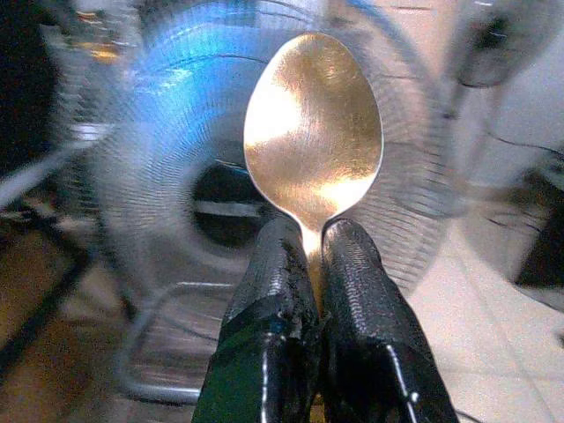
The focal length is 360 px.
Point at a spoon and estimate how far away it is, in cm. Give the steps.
Position in the image: (313, 132)
Endpoints: (244, 143), (366, 191)
Size in the image = √((366 − 244)² + (191 − 143)²) = 131 px
Actual size ≈ 4.1 cm
Depth = focal length × actual size ÷ size in the image = 360 × 4.1 ÷ 131 = 11.3 cm
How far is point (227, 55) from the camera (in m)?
0.36
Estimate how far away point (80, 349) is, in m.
0.84
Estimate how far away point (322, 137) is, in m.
0.11
